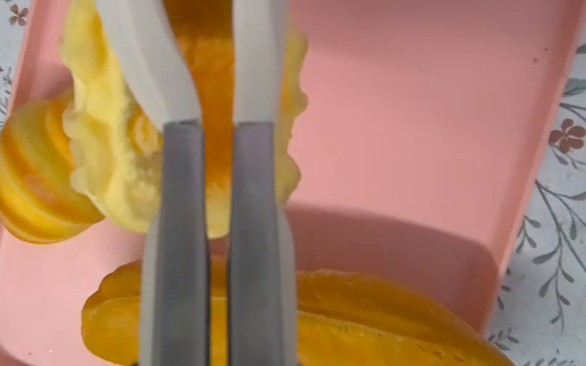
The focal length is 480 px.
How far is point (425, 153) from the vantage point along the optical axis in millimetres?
258

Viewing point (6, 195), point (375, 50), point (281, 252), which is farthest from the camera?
point (375, 50)

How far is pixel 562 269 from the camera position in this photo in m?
0.271

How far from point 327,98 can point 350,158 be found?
3.1cm

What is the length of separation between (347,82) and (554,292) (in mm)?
143

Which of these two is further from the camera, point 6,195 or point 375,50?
point 375,50

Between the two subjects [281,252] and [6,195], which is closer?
[281,252]

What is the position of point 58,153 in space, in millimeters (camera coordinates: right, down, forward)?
(-112, -13, 214)

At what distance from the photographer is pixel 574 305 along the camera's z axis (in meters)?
0.274

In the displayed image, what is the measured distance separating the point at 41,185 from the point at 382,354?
16.5cm

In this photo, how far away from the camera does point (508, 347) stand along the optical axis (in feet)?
0.911

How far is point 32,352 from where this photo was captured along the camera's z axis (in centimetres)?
27.6

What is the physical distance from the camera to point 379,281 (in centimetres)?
23.7

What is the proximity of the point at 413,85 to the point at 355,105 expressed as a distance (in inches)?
1.18

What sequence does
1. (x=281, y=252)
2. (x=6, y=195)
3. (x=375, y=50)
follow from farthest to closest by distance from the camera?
(x=375, y=50) > (x=6, y=195) > (x=281, y=252)

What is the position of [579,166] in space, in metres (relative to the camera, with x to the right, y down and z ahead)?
(0.138, -0.010, 0.263)

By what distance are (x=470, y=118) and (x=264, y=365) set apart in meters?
0.214

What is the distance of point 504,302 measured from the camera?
27.4cm

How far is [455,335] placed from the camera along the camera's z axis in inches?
8.80

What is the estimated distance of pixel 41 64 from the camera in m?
0.247

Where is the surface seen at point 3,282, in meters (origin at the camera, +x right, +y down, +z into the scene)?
(-0.172, 0.055, 0.268)

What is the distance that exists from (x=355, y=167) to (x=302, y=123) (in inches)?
1.37

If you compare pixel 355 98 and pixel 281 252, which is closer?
pixel 281 252
